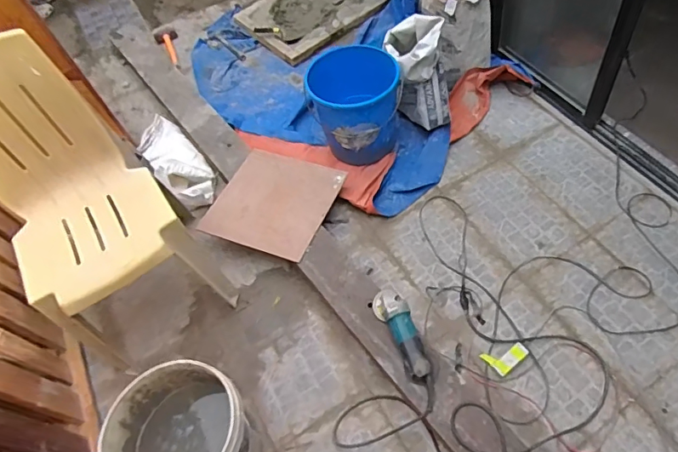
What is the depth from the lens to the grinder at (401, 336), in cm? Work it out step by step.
Opposite edges: (379, 291), (429, 377)
Actual size across the line of sight ≈ 28.0 cm
Apparent size = sqrt((429 - 379)^2 + (377 - 291)^2) = 99 px
Focal length ≈ 480 px
Depth = focal length * actual size / apparent size = 480 * 28.0 / 99 = 135.8 cm
